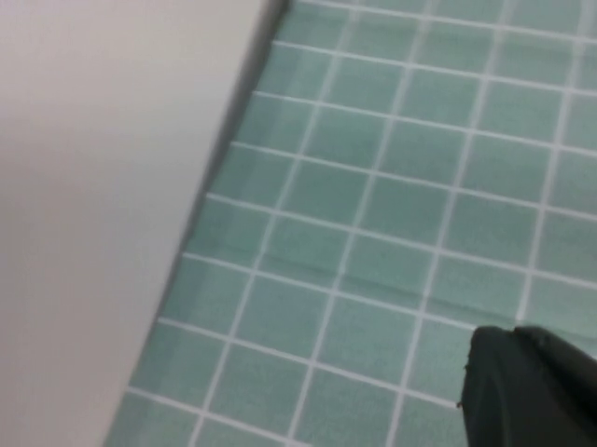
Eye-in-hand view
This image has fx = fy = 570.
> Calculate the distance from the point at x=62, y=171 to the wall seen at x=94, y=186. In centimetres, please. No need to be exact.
~3 centimetres
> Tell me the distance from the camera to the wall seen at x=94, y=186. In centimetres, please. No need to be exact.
~40 centimetres
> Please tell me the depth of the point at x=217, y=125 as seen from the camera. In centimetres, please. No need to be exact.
~41 centimetres
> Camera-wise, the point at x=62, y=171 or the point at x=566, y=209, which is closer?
The point at x=566, y=209
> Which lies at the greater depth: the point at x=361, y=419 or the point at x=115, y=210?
The point at x=115, y=210
